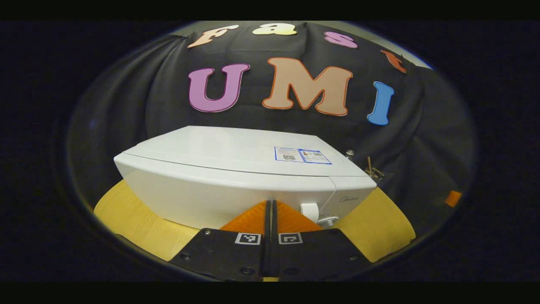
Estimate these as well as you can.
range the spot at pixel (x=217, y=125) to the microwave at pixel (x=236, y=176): 0.49 metres
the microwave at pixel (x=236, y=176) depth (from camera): 0.14 metres
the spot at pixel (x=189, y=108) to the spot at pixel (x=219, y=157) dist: 0.54 metres
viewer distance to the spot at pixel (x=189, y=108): 0.53 metres
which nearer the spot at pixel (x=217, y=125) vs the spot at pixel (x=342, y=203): The spot at pixel (x=342, y=203)
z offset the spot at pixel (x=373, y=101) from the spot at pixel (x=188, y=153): 0.26 metres
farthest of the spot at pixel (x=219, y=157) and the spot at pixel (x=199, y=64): The spot at pixel (x=199, y=64)
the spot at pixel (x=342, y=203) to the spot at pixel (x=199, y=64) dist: 0.75 metres
